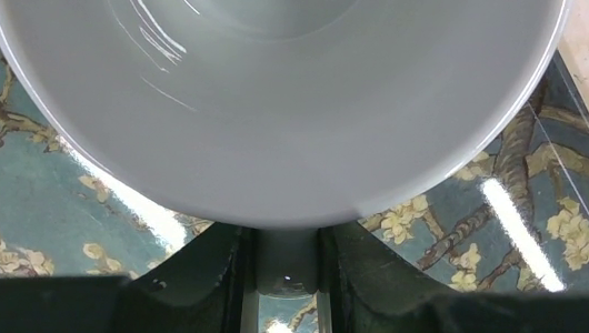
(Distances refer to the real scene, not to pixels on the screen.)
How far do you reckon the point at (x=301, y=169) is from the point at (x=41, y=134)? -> 0.112 m
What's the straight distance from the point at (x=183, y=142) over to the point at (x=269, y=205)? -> 0.023 m
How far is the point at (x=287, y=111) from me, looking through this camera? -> 0.117 m
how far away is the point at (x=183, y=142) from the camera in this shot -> 0.102 m
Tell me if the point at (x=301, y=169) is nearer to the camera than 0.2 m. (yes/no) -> yes
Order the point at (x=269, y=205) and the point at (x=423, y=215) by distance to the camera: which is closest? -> the point at (x=269, y=205)
